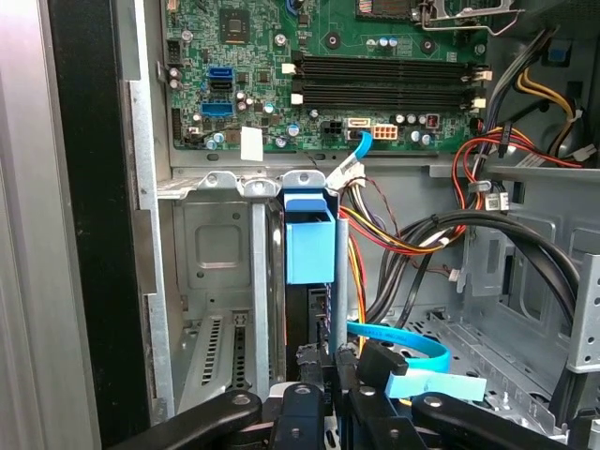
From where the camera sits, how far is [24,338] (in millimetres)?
303

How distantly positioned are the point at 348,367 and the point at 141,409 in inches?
3.19

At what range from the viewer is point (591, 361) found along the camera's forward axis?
183 millimetres

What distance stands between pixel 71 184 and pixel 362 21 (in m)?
0.244

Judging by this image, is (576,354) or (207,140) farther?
(207,140)

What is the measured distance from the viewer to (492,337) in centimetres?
30.0

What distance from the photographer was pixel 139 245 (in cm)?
13.6

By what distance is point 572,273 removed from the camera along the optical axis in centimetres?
20.9

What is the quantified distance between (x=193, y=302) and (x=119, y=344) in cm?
18.0

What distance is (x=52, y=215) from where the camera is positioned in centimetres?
28.8

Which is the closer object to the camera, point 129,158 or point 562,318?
point 129,158

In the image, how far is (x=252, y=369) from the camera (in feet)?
0.741

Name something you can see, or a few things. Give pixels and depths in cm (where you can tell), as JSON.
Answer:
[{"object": "flat blue cable", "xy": [404, 343]}, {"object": "disk", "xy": [309, 248], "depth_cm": 15.8}]

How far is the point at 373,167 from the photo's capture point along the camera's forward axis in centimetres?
31.1

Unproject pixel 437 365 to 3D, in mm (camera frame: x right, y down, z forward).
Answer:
(58, 57, 154)

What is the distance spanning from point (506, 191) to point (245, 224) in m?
0.205

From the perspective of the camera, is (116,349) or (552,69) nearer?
(116,349)

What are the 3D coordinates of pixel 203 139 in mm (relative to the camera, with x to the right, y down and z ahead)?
(-72, -68, 277)
